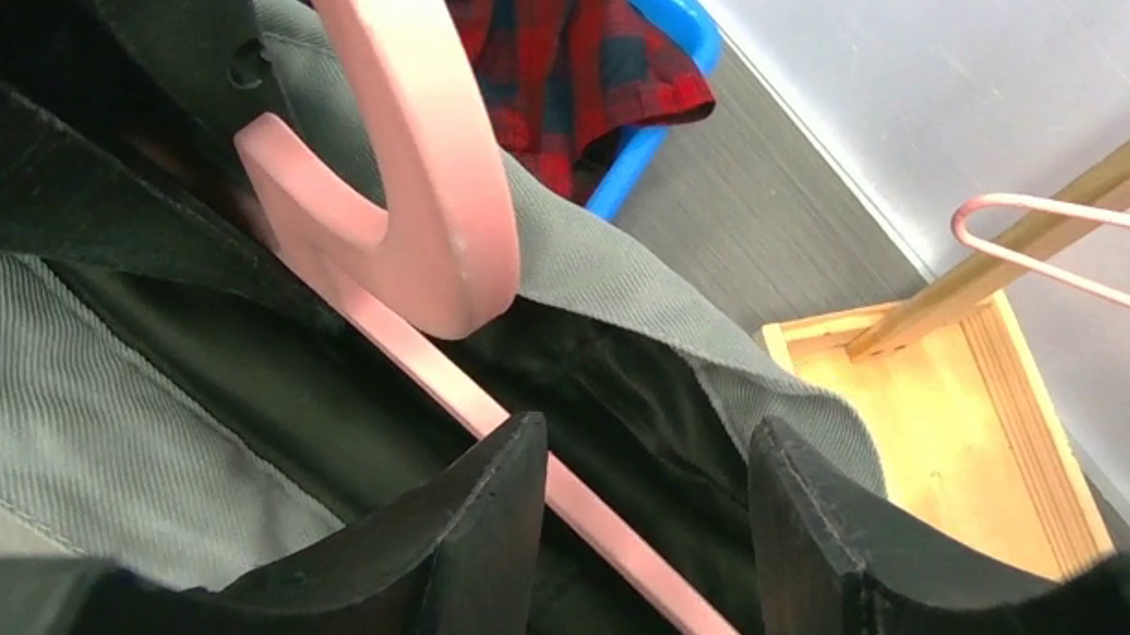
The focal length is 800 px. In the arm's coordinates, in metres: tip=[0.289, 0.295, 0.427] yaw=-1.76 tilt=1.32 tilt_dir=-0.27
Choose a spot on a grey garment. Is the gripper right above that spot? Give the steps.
Grey garment: pixel (56, 455)
Going straight down, the gripper lands at: (450, 617)
Error right in the image ≈ -0.117 m
Error up in the image ≈ 0.003 m
Image right, in the arm's axes = (cos(yaw), sin(yaw)) = (cos(-1.76), sin(-1.76)) = (-0.188, -0.982)
Image up, in the arm's axes = (-sin(yaw), cos(yaw)) = (0.982, -0.188)
Move = error right × image right + error up × image up = -0.117 × (-0.188, -0.982) + 0.003 × (0.982, -0.188) = (0.025, 0.114) m
Target = tip + move = (0.289, 0.295) + (0.025, 0.114) = (0.314, 0.409) m
Distance to move = √(0.025² + 0.114²) = 0.117 m
Lined up (within 0.02 m)? 0.117 ≥ 0.02, so no
